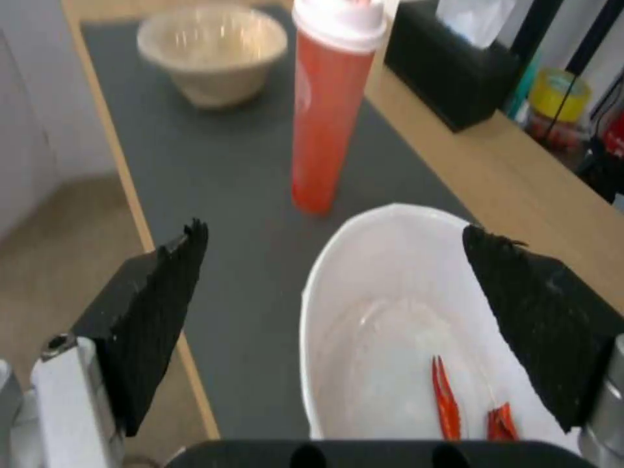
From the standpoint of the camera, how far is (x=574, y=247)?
18.13 inches

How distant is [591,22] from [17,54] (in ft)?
5.950

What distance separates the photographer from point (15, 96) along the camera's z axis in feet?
3.432

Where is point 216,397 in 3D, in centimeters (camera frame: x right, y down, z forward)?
(-8.9, 11.4, 29.0)

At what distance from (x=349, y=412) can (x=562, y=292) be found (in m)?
0.245

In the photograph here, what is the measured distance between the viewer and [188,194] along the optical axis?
0.403 m

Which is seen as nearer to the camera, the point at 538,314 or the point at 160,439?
the point at 538,314

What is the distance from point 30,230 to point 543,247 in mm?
1569

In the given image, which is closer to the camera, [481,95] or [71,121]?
[481,95]

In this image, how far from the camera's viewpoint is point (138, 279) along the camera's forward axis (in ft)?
0.284

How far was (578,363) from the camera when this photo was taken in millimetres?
78

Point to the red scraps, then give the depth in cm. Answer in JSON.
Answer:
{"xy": [449, 400], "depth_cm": 30.4}

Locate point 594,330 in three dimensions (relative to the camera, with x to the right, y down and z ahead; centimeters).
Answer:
(6.7, 1.7, 7.4)

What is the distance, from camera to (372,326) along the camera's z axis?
0.344m

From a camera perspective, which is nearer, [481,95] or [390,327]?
[390,327]

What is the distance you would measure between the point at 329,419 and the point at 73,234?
4.244 feet

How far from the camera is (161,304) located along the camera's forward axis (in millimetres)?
92

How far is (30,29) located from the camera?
0.966 meters
